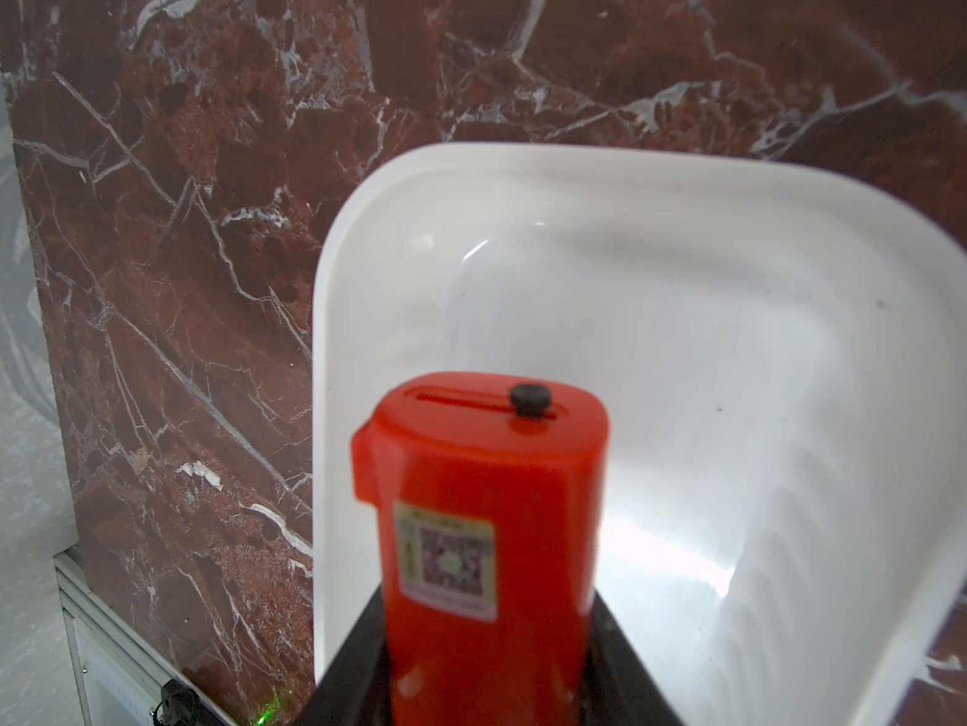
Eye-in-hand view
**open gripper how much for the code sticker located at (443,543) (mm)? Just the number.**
14

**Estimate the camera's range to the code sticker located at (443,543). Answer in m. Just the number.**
0.058

